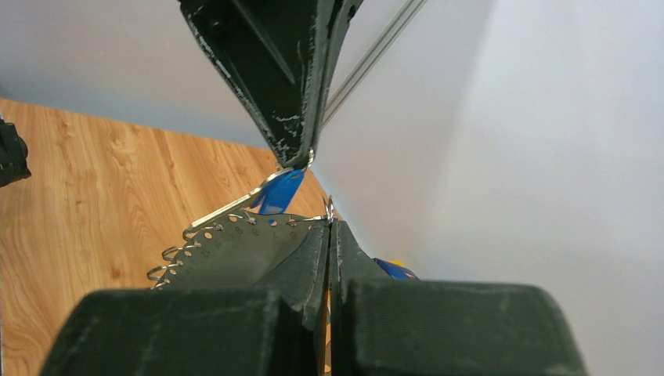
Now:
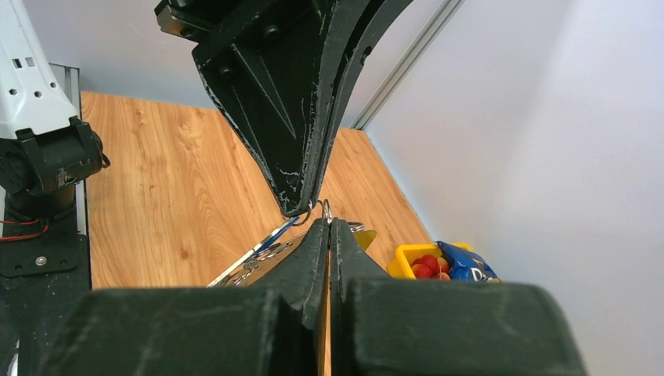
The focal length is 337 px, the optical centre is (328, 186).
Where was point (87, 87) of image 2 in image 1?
[3, 94]
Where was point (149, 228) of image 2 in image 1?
[74, 245]
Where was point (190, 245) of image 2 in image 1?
[122, 264]
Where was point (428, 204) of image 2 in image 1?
[364, 225]
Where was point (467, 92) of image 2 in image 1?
[396, 121]
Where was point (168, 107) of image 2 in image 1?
[100, 121]
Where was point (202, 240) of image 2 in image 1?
[136, 258]
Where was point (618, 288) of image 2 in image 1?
hidden
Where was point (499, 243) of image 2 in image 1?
[428, 258]
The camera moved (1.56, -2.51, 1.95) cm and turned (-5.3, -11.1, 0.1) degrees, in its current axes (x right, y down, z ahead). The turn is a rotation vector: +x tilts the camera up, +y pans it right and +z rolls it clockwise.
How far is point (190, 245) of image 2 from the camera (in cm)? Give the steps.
Match in image 1: (122, 264)
Lens distortion: small
Corrected for the turn = (122, 264) rotated by (5.3, 11.1, -0.1) degrees = (206, 227)
Parallax in y = 227 - 245 = -18 px
Pixels from centre = 227 - 186 = 41 px
Depth = (focal length * move down - pixels from centre * move ahead) / parallax = (337 * (-2.51) - 41 * 1.95) / (-18) = (-845.87 - 79.95) / (-18) = -925.82 / (-18) = 51.4 cm
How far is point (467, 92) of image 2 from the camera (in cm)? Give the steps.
Match in image 1: (396, 121)
Lens distortion: small
Corrected for the turn = (396, 121) rotated by (5.3, 11.1, -0.1) degrees = (470, 83)
Parallax in y = 83 - 92 = -9 px, too small to triangulate
Depth ~ 80.5 cm
